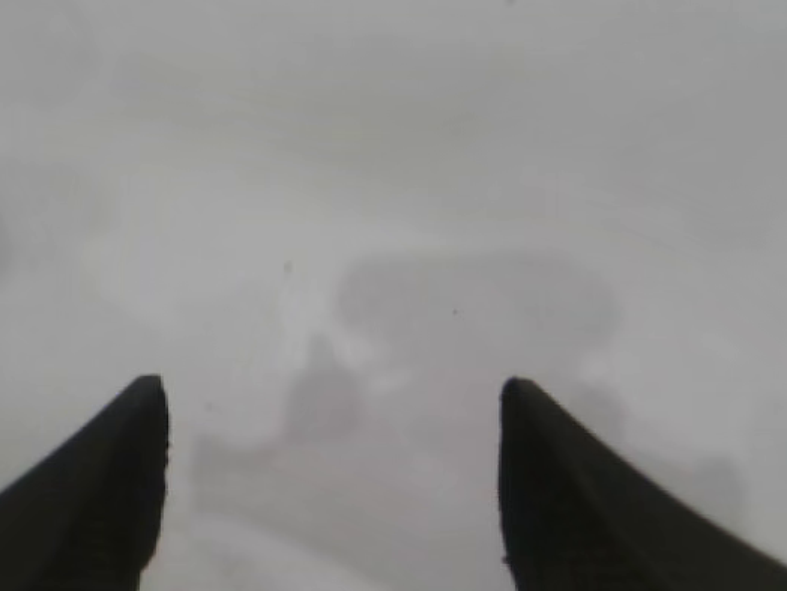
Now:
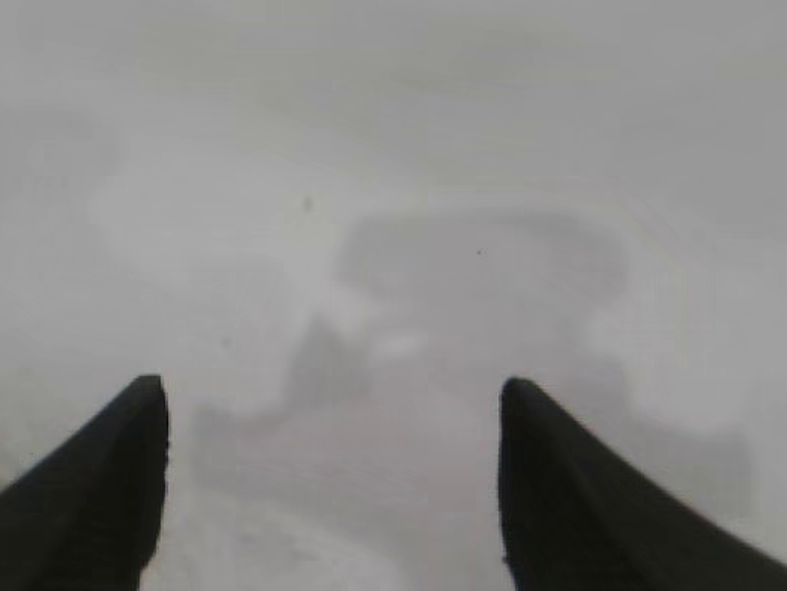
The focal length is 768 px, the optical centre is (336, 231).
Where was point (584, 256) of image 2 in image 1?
[572, 289]
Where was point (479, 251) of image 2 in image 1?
[470, 284]
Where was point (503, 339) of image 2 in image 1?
[494, 370]
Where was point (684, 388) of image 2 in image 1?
[671, 419]
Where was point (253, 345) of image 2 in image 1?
[248, 375]
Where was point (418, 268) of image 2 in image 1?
[410, 300]
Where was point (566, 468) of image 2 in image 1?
on the gripper
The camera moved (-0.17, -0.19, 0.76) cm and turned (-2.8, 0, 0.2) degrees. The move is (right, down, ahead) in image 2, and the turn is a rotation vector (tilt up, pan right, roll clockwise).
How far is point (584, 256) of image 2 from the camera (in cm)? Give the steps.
Match in image 1: (572, 289)
Lens distortion: small
Corrected for the turn = (572, 289) rotated by (2.8, 0, -0.2) degrees = (572, 251)
Shift in x = 572 − 584 = -12 px
Pixels from centre = 572 − 336 = 236 px
Depth = (focal length × move right − pixels from centre × move ahead) / shift = (768 × (-0.17) − 236 × 0.76) / (-12) = (-130.56 − 179.36) / (-12) = -309.92 / (-12) = 25.8 cm
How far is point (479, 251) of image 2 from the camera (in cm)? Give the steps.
Match in image 1: (470, 284)
Lens distortion: small
Corrected for the turn = (470, 284) rotated by (2.8, 0, -0.2) degrees = (470, 246)
Shift in x = 470 − 479 = -9 px, too small to triangulate
Estimated depth ≈ 27.3 cm
